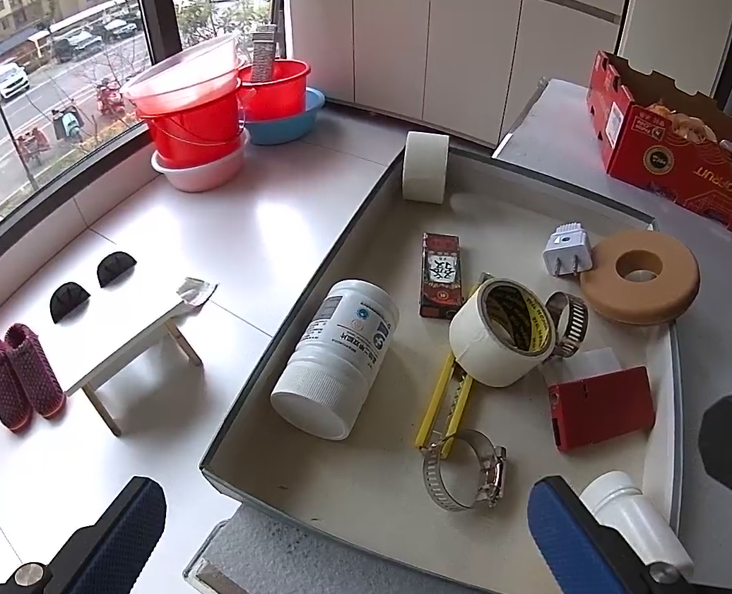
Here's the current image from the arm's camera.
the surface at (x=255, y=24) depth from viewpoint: 1.414m
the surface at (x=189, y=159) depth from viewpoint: 1.193m
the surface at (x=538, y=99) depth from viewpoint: 0.517m
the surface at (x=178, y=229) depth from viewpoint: 1.159m
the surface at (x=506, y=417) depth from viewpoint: 0.204m
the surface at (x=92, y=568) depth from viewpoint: 0.059m
